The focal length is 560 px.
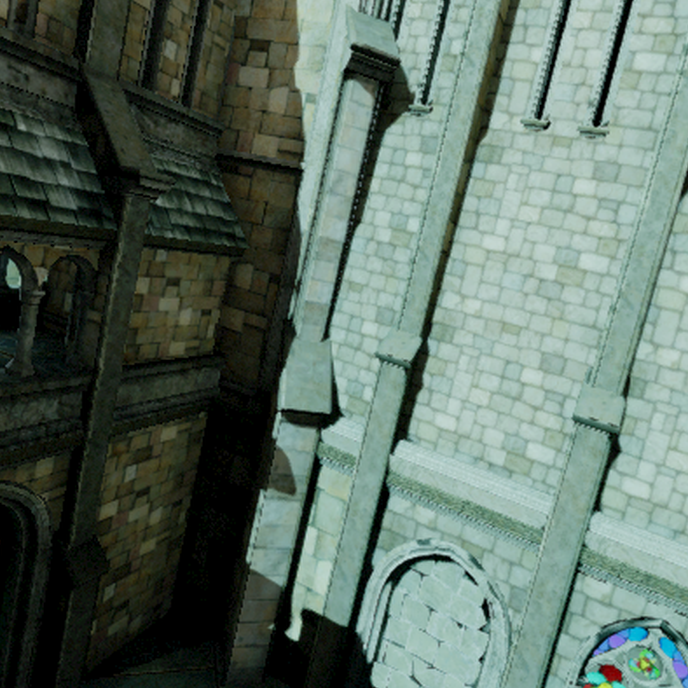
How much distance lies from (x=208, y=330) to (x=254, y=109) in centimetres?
468

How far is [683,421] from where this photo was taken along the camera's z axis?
8.23m

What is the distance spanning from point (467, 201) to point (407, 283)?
5.96 feet

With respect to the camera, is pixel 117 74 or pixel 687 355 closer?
pixel 687 355

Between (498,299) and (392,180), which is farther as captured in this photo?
(392,180)

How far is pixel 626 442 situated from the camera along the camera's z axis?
8600 mm

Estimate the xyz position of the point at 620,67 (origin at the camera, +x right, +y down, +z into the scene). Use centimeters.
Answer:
(448, -448, 847)

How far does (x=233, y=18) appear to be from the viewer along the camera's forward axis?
444 inches

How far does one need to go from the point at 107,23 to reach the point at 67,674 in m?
10.7

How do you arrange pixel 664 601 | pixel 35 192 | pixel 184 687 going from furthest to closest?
pixel 184 687 → pixel 664 601 → pixel 35 192

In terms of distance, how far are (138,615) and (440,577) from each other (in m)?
6.23

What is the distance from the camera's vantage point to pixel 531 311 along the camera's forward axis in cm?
924

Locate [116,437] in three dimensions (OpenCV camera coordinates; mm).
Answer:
(-3849, 1565, 10004)

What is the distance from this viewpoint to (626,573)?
27.5ft

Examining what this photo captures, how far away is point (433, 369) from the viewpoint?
10.0 metres

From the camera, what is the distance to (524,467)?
9.30 m

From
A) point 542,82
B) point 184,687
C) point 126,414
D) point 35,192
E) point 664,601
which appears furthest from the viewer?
point 184,687

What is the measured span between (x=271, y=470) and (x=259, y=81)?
25.6 ft

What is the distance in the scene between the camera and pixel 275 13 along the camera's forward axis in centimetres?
1115

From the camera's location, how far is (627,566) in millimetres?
8362

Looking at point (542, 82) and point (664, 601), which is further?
point (542, 82)

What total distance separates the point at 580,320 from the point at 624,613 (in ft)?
15.1

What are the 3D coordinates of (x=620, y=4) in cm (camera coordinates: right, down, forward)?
(448, -549, 841)
